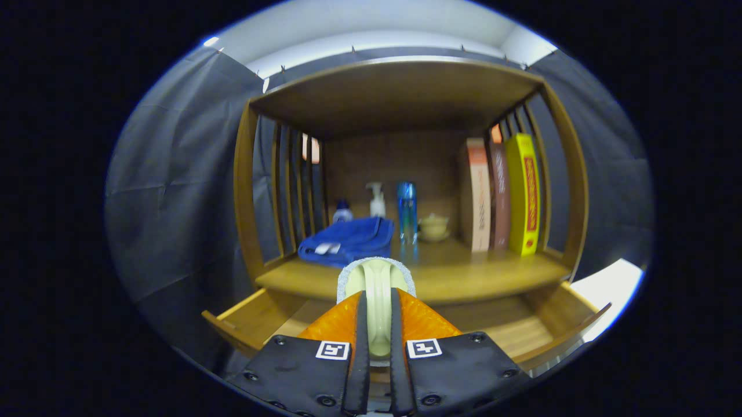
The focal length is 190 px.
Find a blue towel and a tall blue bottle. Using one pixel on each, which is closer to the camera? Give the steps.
Blue towel: at (362, 235), depth ≈ 37.5 cm
Tall blue bottle: at (406, 189), depth ≈ 49.8 cm
Depths: 37.5 < 49.8
Closer to the camera: blue towel
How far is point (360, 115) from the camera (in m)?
0.419
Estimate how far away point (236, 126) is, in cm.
78.5
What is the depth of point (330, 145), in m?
0.592
